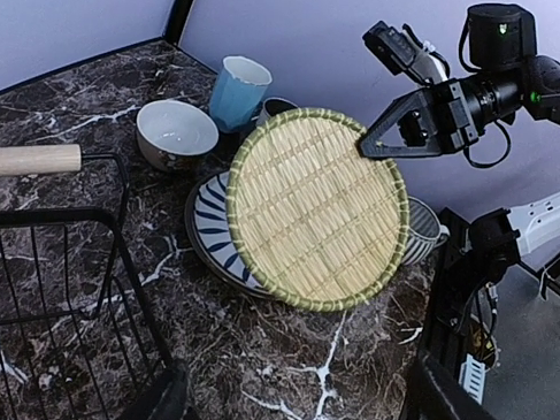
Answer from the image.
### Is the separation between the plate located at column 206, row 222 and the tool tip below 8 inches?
No

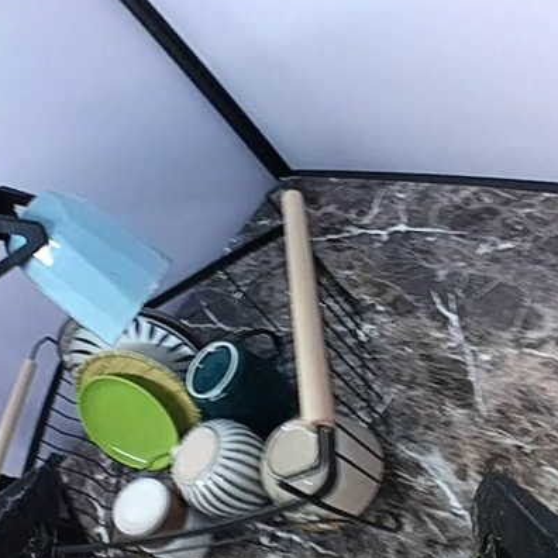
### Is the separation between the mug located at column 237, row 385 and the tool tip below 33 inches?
Yes

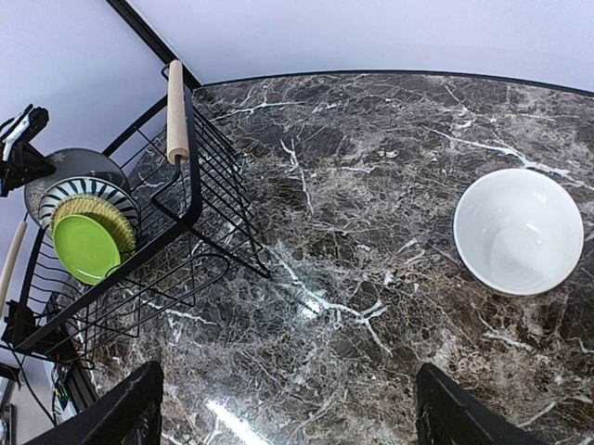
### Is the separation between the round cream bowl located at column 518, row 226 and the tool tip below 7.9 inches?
No

